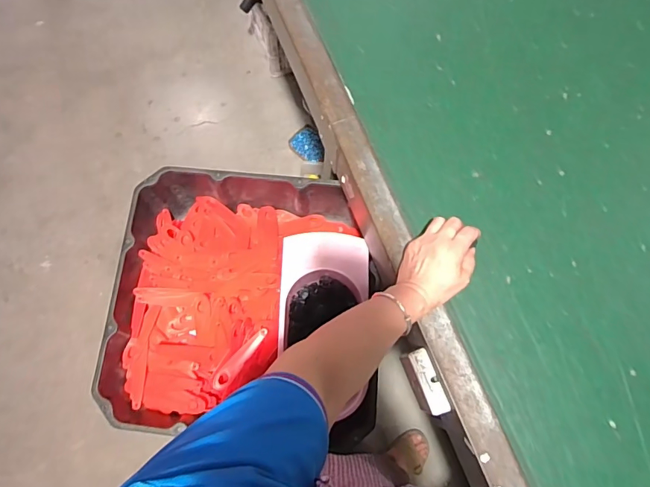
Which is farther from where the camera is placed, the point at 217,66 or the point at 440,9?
the point at 217,66

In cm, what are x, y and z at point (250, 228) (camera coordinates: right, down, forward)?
(-14.8, -3.0, 84.4)

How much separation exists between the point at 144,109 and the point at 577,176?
139.2 cm

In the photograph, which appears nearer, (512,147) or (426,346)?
(426,346)

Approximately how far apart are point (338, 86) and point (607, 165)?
1.428 feet

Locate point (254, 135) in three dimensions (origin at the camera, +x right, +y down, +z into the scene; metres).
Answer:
(-0.259, -0.395, 1.574)

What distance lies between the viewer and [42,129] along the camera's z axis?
1.461m

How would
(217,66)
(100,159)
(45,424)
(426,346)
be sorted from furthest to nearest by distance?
(217,66) → (100,159) → (45,424) → (426,346)

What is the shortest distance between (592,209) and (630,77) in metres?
0.256

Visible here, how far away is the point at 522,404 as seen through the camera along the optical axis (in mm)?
588

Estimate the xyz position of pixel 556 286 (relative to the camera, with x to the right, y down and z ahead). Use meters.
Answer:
(0.328, 0.061, 0.639)

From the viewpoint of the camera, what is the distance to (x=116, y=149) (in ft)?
4.852

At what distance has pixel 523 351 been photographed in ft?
1.989

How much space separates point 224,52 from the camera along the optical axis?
5.442ft

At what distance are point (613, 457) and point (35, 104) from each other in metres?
1.823

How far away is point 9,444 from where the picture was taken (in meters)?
1.224

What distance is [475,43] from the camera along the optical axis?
0.738 meters

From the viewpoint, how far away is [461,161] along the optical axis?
2.234ft

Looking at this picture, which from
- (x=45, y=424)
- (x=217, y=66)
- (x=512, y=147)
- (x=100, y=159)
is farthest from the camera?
(x=217, y=66)

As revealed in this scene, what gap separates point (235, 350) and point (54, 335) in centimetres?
93.9

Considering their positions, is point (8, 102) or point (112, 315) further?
point (8, 102)

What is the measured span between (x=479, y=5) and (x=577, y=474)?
72.7 cm

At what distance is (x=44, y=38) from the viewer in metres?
1.483
